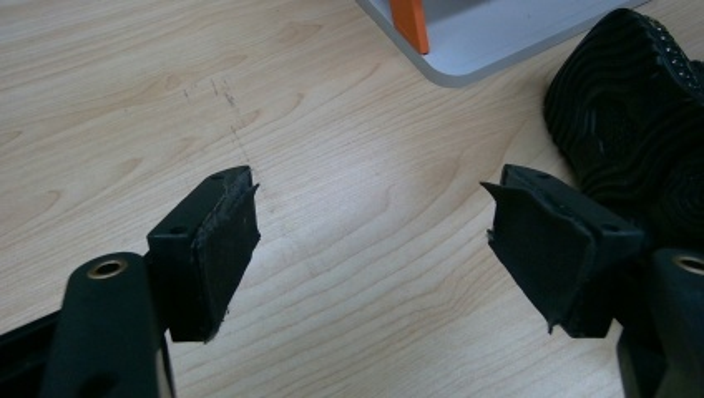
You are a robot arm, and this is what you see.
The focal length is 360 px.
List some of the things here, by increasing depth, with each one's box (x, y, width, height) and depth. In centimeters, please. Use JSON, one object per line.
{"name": "black textured object", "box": [148, 167, 111, 175], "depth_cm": 8.3}
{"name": "black textured object", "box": [483, 164, 161, 173], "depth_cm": 9.0}
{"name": "black textured object", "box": [545, 10, 159, 239], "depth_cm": 18.4}
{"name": "gray tray", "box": [357, 0, 291, 86], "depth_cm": 27.4}

